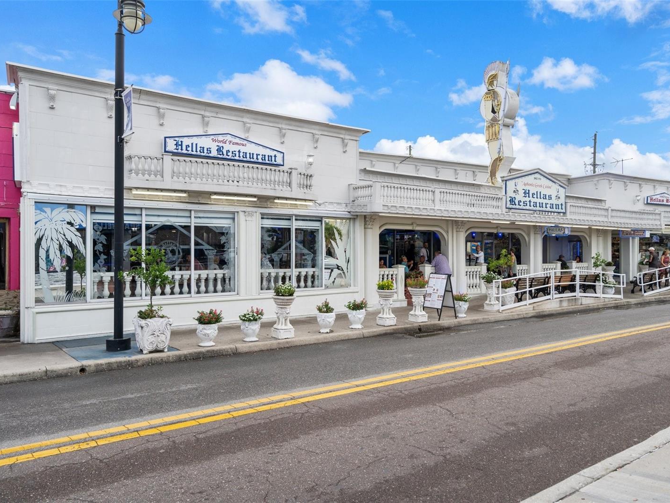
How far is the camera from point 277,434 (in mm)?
5269

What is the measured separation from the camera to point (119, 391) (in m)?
7.33

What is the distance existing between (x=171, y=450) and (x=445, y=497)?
2640 millimetres

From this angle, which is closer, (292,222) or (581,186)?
(292,222)

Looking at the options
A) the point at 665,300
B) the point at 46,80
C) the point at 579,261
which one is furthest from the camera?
the point at 579,261

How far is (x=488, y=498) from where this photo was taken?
385 centimetres

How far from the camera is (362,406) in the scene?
20.3 ft

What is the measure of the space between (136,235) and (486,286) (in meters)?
10.7

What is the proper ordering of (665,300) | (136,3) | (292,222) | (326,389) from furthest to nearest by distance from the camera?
(665,300) > (292,222) > (136,3) > (326,389)

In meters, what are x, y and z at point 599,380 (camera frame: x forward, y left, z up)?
(7.20, -3.87, -1.88)

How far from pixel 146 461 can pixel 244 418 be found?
1369 mm

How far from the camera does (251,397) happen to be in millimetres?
6741

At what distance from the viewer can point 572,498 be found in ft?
12.1

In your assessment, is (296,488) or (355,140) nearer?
(296,488)

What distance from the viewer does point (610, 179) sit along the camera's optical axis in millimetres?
26407

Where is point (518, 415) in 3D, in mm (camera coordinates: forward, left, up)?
(5740, -2125, -1897)

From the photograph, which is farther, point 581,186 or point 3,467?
point 581,186

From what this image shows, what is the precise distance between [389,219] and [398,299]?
9.19ft

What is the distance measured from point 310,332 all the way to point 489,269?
7521mm

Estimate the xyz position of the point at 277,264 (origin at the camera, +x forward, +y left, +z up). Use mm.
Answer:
(14784, 1695, -379)

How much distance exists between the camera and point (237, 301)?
1383cm

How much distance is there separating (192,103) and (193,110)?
0.56ft

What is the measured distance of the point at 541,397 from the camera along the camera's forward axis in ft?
21.1
